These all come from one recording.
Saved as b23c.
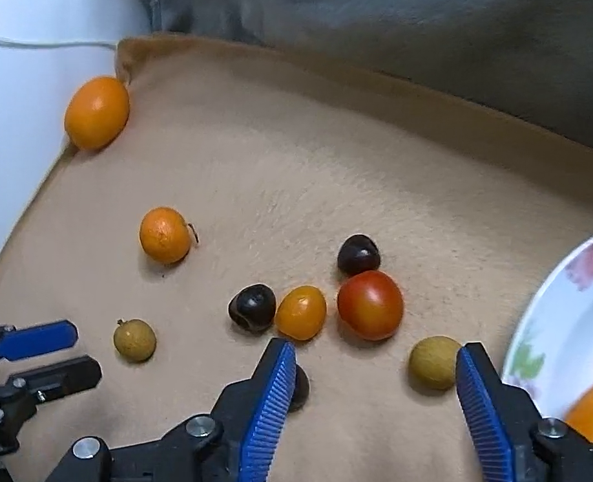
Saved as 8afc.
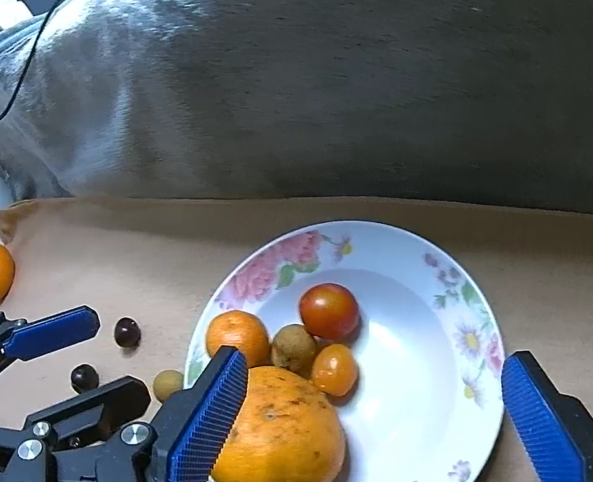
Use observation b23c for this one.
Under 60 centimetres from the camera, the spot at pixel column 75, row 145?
Yes
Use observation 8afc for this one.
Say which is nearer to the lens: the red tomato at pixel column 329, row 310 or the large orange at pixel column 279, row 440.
large orange
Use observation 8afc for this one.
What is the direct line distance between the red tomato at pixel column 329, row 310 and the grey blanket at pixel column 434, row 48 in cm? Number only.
13.7
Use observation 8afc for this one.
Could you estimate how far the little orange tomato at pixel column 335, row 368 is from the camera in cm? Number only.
19.9
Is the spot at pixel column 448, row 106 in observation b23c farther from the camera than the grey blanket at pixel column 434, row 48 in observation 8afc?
Yes
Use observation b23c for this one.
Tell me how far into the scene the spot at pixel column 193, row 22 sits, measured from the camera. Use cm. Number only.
34.0
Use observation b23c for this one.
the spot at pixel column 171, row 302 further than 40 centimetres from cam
No
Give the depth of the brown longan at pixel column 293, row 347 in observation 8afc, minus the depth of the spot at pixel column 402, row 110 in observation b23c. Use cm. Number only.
-3.2
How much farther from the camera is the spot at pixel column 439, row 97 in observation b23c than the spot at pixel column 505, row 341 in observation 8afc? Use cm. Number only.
3.7
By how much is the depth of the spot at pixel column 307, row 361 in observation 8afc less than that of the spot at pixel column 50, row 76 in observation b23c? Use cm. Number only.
11.6
